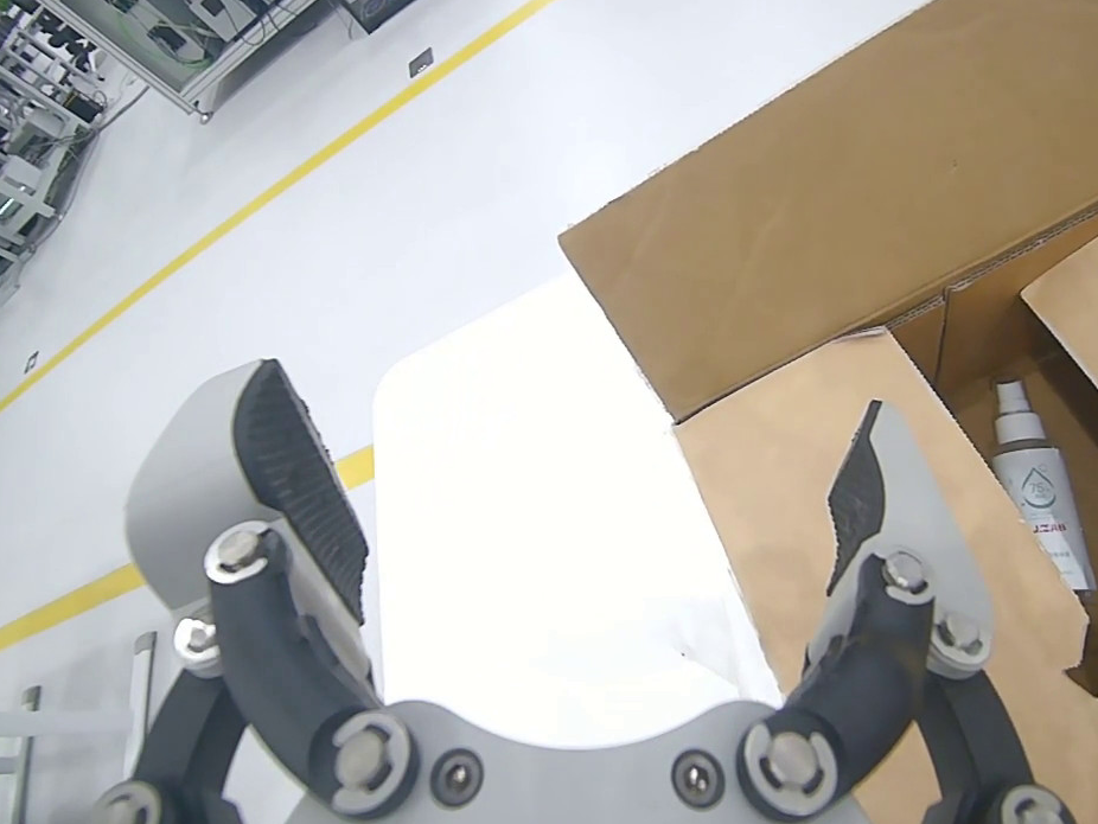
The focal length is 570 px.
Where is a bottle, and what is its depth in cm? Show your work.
Location: (1028, 466)
Endpoints: (997, 406), (1094, 588)
Size in the image = √((1094 - 997)² + (588 - 406)²) = 206 px
Actual size ≈ 11.7 cm
Distance = focal length · actual size / size in the image = 570 · 11.7 / 206 = 32.4 cm
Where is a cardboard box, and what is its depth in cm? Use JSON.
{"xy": [1045, 136], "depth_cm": 26.3}
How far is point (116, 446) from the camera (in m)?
2.134
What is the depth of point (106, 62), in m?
4.602
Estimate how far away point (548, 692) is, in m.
0.412
